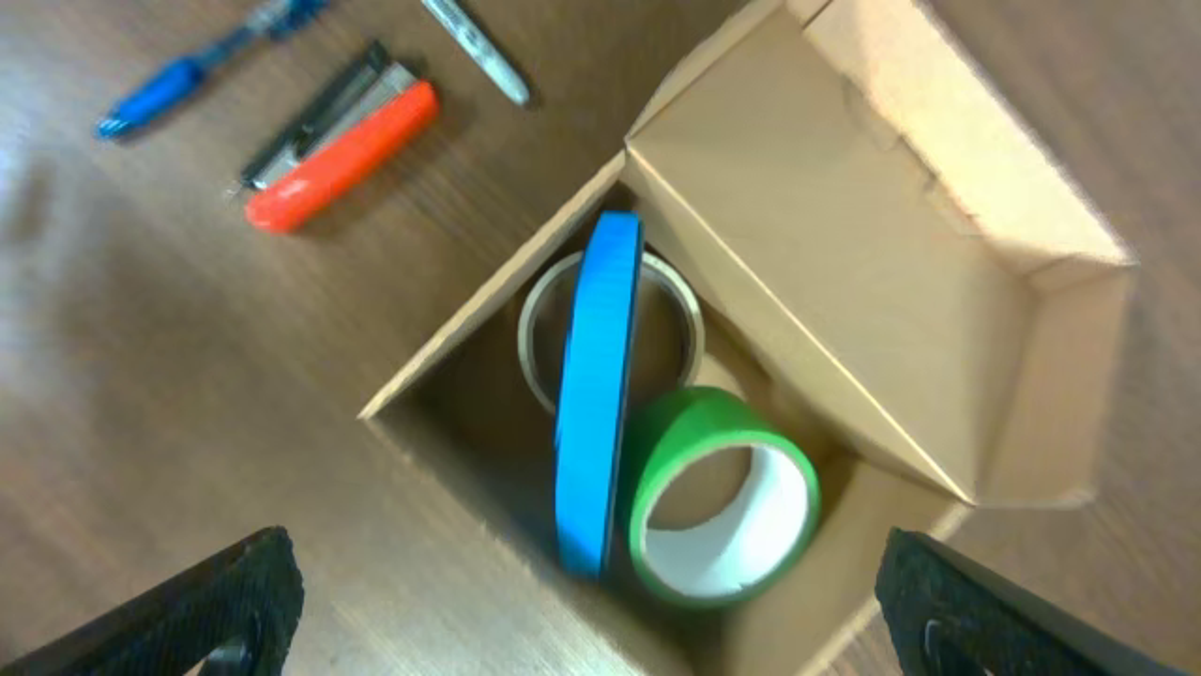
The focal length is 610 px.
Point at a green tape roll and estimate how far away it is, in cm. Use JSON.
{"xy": [706, 564], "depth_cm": 29.4}
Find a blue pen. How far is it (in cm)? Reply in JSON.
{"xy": [139, 109], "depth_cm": 28.5}
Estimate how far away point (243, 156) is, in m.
0.299
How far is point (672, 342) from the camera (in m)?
0.319
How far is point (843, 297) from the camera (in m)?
0.239
